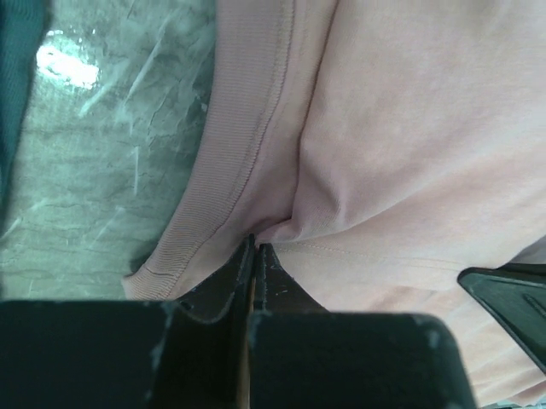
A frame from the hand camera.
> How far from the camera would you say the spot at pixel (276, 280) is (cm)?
Around 9.6 cm.
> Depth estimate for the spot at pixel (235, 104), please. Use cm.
11.4 cm or so.
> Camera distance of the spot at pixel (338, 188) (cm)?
Approximately 13.6 cm.
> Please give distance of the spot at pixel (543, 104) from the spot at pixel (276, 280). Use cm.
It comes to 13.8 cm.
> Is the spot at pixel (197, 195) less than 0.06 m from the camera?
No
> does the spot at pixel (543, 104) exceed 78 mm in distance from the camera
Yes
